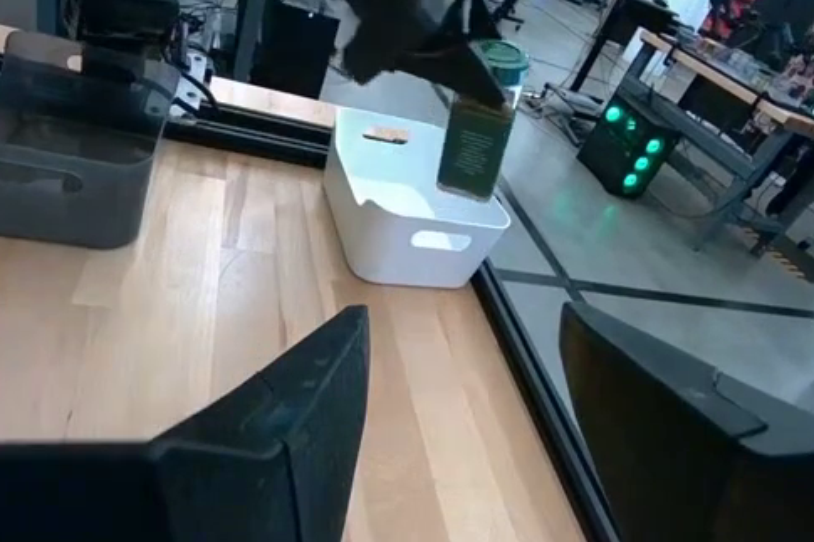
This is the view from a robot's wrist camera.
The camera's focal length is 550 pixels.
Query: right of the claw: the jar @ (477,126)? Reply YES or NO.
Result: YES
Query: What is the projected distance from the fingertips to the white tray @ (408,217) along the approach direction? Use centimetres. Roughly is fine. Tell me briefly.
Result: Looks like 33cm.
Query: For alignment with the white tray @ (408,217), what lateral step should the arm take? Use centimetres. Roughly is fine. Tell me briefly.
Result: 1cm to the left.
